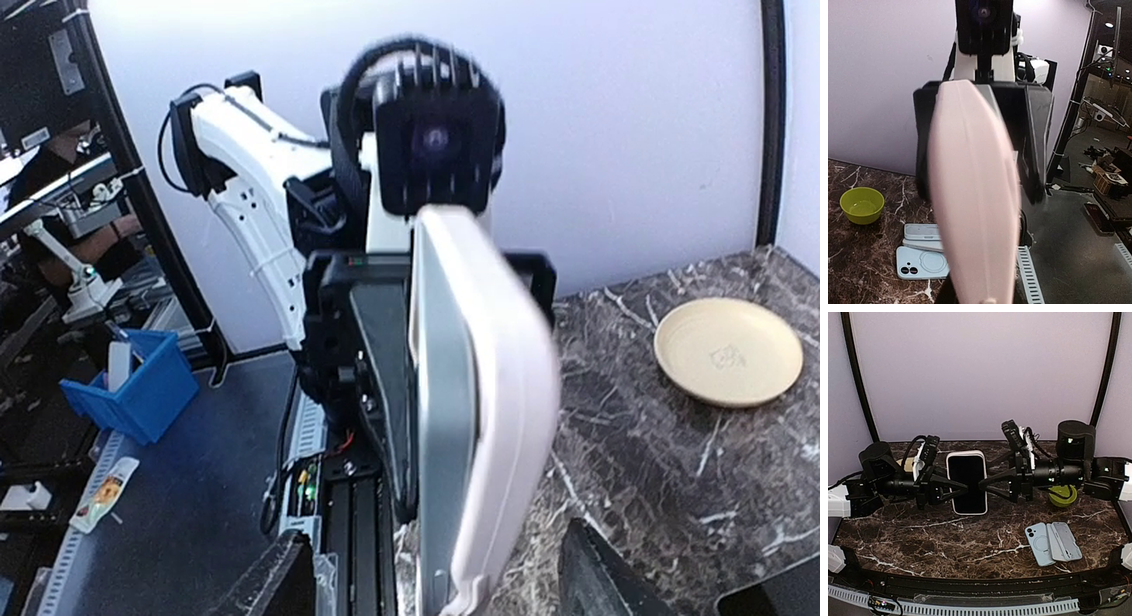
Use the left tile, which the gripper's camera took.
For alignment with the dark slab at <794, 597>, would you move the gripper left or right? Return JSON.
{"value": "right"}

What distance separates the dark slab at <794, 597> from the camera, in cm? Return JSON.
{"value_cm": 28.2}

